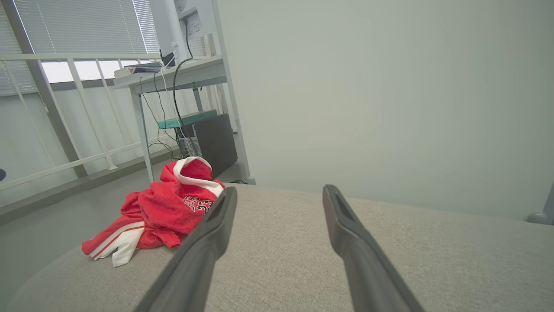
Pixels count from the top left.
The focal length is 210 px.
The camera sees the garment at (159, 210) at a depth of 35.4cm.
The range from the camera to pixel (333, 300) is 23.0cm.
The distance from the camera to pixel (144, 70) is 113.0cm.
Measured from the camera, pixel (102, 34) is 180.8cm away.
With pixel (148, 220) set to zero depth, pixel (318, 169) sits at 42.1cm.
Measured from the camera, the closer of pixel (372, 81) and pixel (148, 168) is pixel (372, 81).
